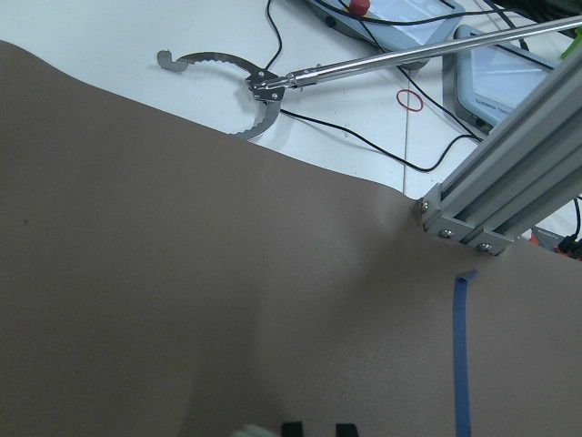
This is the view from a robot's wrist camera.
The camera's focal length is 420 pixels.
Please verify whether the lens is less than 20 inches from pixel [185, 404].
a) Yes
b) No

a) Yes

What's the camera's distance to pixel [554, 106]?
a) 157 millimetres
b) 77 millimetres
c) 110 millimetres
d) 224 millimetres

d) 224 millimetres

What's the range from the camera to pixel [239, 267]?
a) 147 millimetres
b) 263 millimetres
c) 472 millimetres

b) 263 millimetres

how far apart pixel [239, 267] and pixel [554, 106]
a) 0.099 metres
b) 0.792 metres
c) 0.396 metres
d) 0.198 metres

d) 0.198 metres

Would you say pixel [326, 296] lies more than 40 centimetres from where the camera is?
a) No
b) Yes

a) No

